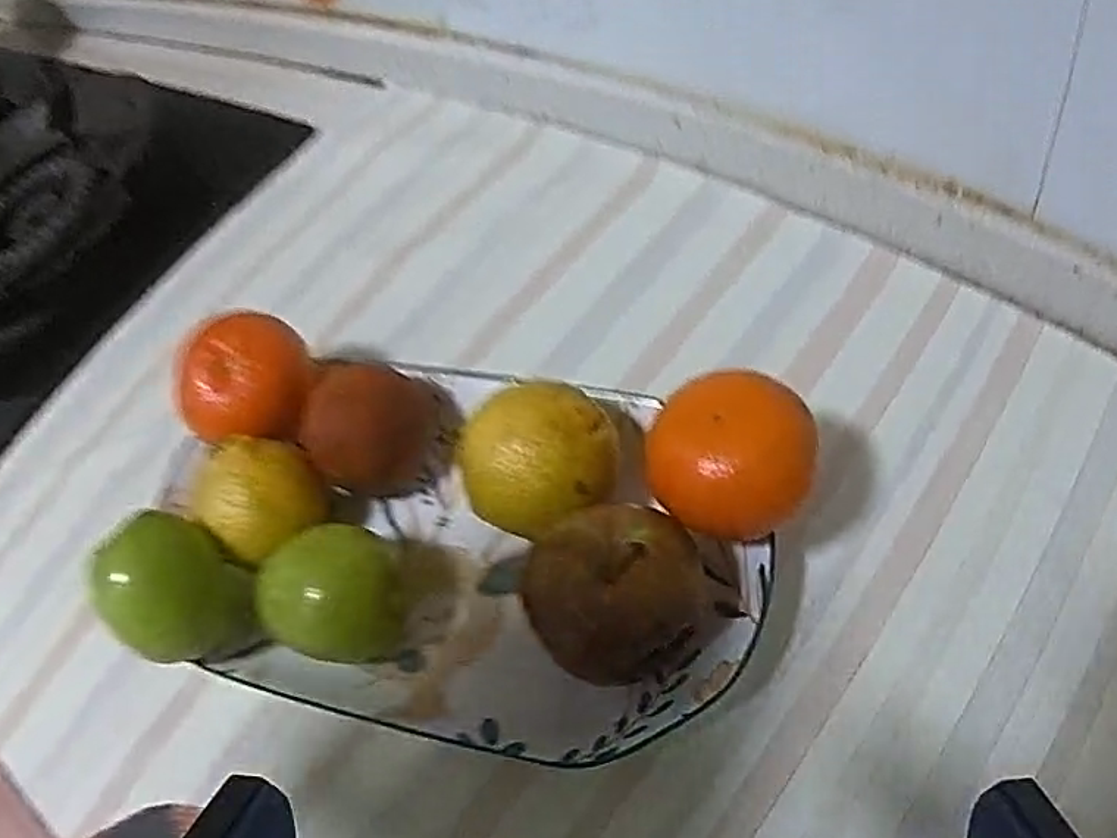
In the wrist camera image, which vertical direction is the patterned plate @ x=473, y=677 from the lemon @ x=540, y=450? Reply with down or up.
Down.
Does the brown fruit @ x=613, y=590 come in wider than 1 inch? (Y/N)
Y.
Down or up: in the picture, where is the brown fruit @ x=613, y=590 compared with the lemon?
Down.
